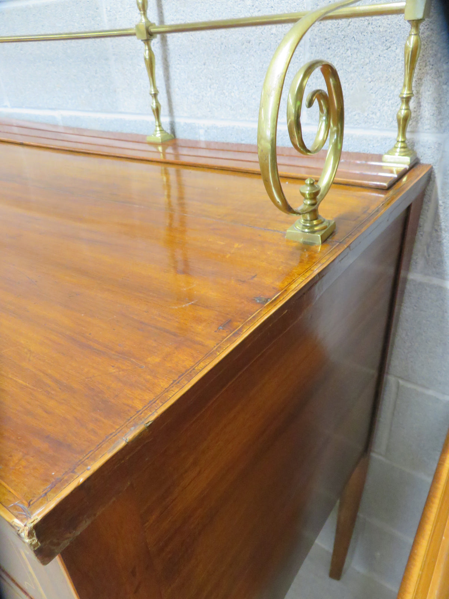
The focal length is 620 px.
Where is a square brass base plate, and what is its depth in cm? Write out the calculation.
Pixel: (310, 236)
Edge pixels: (286, 236), (333, 232)
Size in pixels = √((333 − 286)² + (236 − 232)²) = 47 px
Actual size ≈ 5.0 cm
Distance from the camera = focal length × actual size / size in pixels = 620 × 5.0 / 47 = 66.0 cm
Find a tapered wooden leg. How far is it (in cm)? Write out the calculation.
Pixel: (348, 517)
Edge pixels: (333, 578), (366, 453)
Size in pixels = √((366 − 333)² + (578 − 453)²) = 129 px
Actual size ≈ 24.4 cm
Distance from the camera = focal length × actual size / size in pixels = 620 × 24.4 / 129 = 117.3 cm
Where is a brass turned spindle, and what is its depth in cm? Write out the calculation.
Pixel: (405, 97)
Edge pixels: (399, 163), (415, 21)
Size in pixels = √((415 − 399)² + (163 − 21)²) = 143 px
Actual size ≈ 18.9 cm
Distance from the camera = focal length × actual size / size in pixels = 620 × 18.9 / 143 = 81.9 cm
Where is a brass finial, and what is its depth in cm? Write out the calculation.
Pixel: (311, 218)
Edge pixels: (310, 244), (311, 177)
Size in pixels = √((311 − 310)² + (244 − 177)²) = 67 px
Actual size ≈ 7.1 cm
Distance from the camera = focal length × actual size / size in pixels = 620 × 7.1 / 67 = 65.7 cm
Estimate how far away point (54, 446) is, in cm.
45.7
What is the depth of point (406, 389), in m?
1.059
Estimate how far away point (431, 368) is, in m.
1.016
